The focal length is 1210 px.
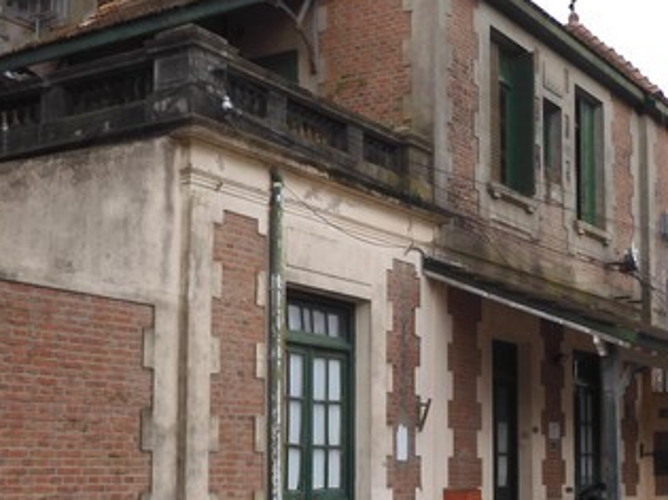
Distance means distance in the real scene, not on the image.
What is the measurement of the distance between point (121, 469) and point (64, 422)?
0.69 metres

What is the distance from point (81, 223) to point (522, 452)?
26.4 ft

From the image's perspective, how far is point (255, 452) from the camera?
11.1 m

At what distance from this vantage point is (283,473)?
1138cm

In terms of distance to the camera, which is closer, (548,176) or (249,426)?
(249,426)

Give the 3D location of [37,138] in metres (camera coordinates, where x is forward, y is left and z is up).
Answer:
(11.65, 2.75, 1.02)

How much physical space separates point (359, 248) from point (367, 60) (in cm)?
302

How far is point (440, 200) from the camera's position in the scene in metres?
14.3

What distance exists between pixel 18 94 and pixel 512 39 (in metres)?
6.87

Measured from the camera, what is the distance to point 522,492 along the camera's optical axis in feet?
52.2

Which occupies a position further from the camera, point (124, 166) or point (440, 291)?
point (440, 291)

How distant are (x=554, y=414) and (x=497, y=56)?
16.1ft

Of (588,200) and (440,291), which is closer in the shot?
(440,291)

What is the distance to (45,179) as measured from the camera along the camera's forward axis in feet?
31.7

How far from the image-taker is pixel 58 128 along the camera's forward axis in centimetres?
1153

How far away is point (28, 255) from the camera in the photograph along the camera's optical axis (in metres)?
9.32

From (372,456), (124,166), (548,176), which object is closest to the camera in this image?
(124,166)

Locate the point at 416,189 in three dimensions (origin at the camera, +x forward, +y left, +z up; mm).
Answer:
(13815, -945, 675)

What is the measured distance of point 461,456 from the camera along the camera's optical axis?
1414cm

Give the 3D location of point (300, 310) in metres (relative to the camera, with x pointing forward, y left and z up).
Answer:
(12.28, 0.34, -0.62)

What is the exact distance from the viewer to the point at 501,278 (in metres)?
15.1

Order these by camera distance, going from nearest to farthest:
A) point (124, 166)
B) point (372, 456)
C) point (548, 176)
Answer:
point (124, 166)
point (372, 456)
point (548, 176)

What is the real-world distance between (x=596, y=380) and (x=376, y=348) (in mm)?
6602
